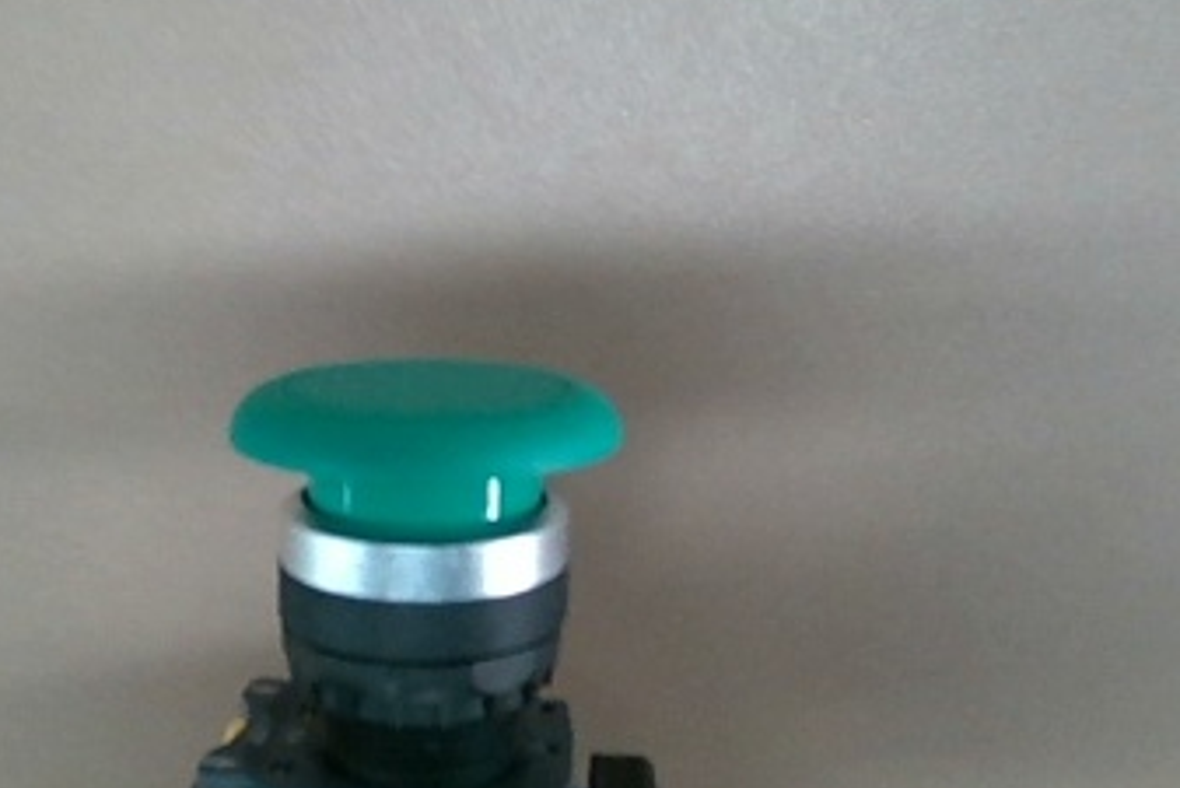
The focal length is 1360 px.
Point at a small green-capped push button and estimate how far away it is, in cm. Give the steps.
Pixel: (418, 446)
Edge pixels: (243, 451), (611, 451)
Size in the image = 611 − 243 = 368 px
True size ≈ 3.7 cm
Depth = focal length × true size ÷ size in the image = 1360 × 3.7 ÷ 368 = 13.7 cm
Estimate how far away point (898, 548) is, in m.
0.228
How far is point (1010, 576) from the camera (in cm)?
22.8
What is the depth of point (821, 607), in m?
0.230
